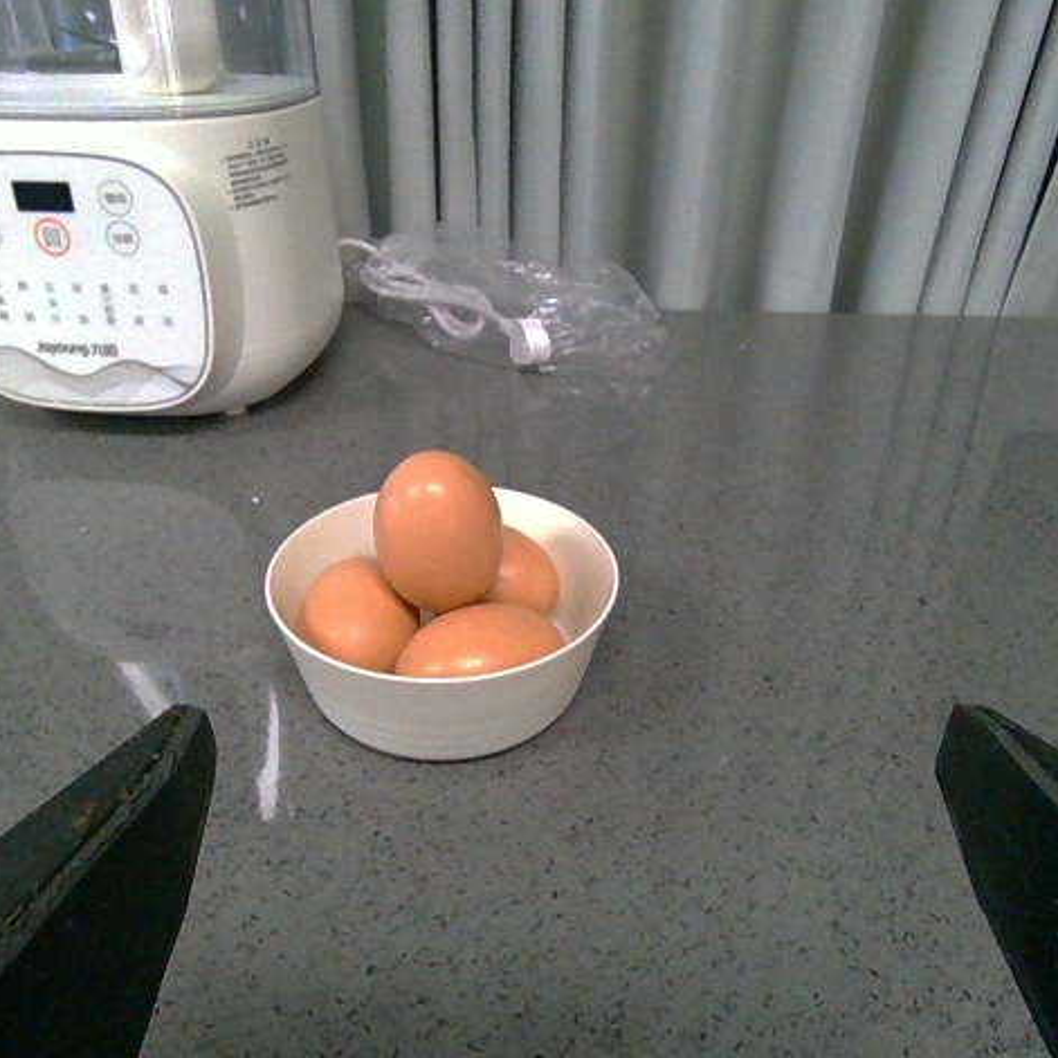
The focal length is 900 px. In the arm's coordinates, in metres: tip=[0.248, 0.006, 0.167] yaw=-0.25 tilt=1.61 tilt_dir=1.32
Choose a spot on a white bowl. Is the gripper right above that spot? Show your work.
White bowl: pixel (443, 708)
Going straight down, the gripper lands: below the picture
Error right in the picture ~ -0.023 m
Error up in the picture ~ 0.129 m
Picture right, in the arm's axes = (cos(yaw), sin(yaw)) = (cos(-0.25), sin(-0.25)) = (0.969, -0.247)
Picture up, in the arm's axes = (-sin(yaw), cos(yaw)) = (0.247, 0.969)
Move = error right * picture right + error up * picture up = -0.023 * (0.969, -0.247) + 0.129 * (0.247, 0.969) = (0.010, 0.131) m
Target = tip + move = (0.248, 0.006) + (0.010, 0.131) = (0.258, 0.137) m
Length of the move = sqrt(0.010**2 + 0.131**2) = 0.131 m
Lined up (within 0.02 m)? 0.131 >= 0.02, so no
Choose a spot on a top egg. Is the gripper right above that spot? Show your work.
Top egg: pixel (436, 531)
Going straight down, the gripper lands: below the picture
Error right in the picture ~ -0.025 m
Error up in the picture ~ 0.167 m
Picture right, in the arm's axes = (cos(yaw), sin(yaw)) = (cos(-0.25), sin(-0.25)) = (0.969, -0.247)
Picture up, in the arm's axes = (-sin(yaw), cos(yaw)) = (0.247, 0.969)
Move = error right * picture right + error up * picture up = -0.025 * (0.969, -0.247) + 0.167 * (0.247, 0.969) = (0.017, 0.168) m
Target = tip + move = (0.248, 0.006) + (0.017, 0.168) = (0.265, 0.174) m
Length of the move = sqrt(0.017**2 + 0.168**2) = 0.169 m
Lined up (within 0.02 m)? 0.169 >= 0.02, so no
